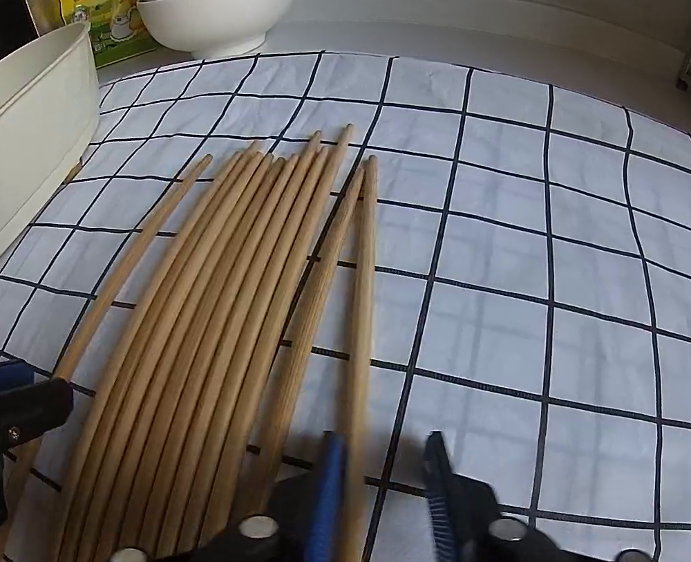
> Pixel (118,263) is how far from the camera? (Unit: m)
Approximately 0.178 meters.
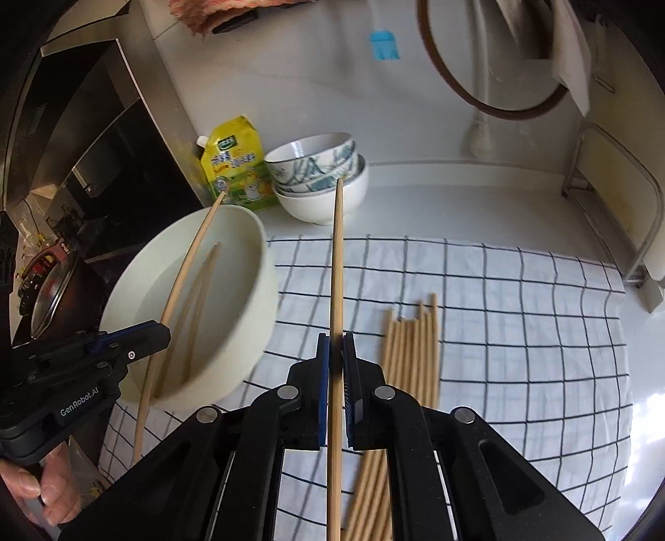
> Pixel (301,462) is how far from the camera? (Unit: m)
Approximately 0.190 meters.
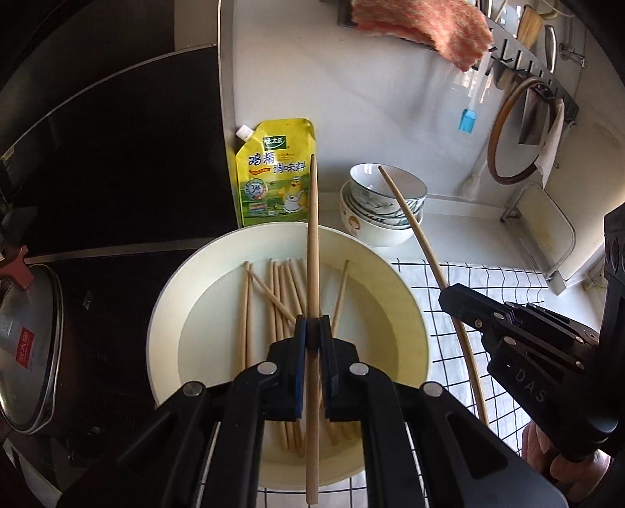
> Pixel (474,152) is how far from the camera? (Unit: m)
Approximately 0.371 meters.
